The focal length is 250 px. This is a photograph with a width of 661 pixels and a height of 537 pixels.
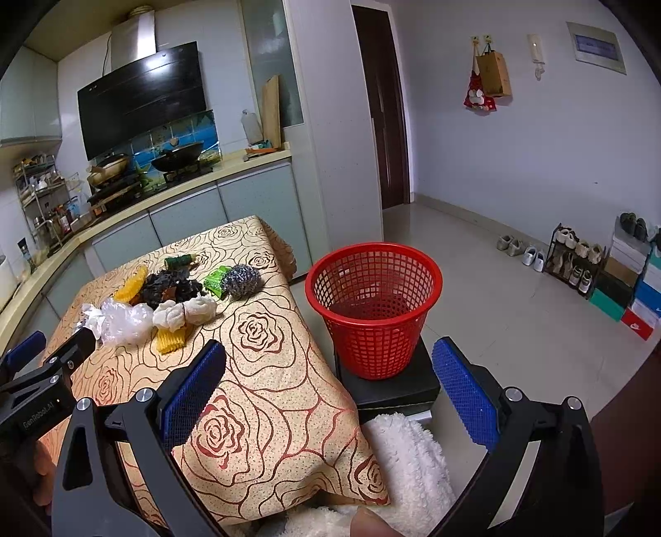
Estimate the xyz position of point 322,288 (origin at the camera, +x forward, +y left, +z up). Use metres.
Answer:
(0.431, 0.010, -0.030)

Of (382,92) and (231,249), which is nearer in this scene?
(231,249)

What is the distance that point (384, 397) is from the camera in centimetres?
39.4

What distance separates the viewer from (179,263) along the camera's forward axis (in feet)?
1.48

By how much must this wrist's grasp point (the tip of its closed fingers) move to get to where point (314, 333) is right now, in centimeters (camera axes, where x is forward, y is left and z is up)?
(108.6, 7.1, -26.6)

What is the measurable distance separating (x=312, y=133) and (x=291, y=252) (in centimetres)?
49.7

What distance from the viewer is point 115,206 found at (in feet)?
3.20

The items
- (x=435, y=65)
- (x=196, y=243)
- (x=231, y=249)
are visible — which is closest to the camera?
(x=231, y=249)

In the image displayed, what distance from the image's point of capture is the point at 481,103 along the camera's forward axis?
4.076ft

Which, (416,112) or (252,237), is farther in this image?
(416,112)

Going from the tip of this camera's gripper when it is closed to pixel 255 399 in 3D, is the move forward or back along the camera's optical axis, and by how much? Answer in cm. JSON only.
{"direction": "forward", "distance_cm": 9.7}

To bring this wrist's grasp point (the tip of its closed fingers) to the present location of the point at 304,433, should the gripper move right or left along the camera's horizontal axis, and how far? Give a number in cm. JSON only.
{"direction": "left", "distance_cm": 2.2}

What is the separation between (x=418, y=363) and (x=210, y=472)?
1.289 feet

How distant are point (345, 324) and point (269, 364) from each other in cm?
10.4

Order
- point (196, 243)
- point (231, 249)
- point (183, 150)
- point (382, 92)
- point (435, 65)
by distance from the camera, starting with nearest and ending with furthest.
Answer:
point (231, 249), point (196, 243), point (183, 150), point (435, 65), point (382, 92)

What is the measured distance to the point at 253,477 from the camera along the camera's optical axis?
0.519 feet

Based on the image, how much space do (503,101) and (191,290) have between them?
2019mm

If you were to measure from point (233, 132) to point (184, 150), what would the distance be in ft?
1.69

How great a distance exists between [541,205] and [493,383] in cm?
191.8

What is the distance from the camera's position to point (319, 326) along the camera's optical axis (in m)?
1.25

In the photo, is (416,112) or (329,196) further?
(416,112)

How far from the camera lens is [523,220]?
1.46m

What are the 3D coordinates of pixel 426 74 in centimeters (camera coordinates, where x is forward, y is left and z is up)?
(156.4, -83.1, 167.7)

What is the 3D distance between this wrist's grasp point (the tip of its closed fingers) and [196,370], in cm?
7.0

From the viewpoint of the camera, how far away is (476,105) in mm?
1301

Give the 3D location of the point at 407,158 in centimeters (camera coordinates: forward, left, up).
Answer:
(222.9, -77.5, 110.3)

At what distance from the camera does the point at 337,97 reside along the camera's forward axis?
875mm
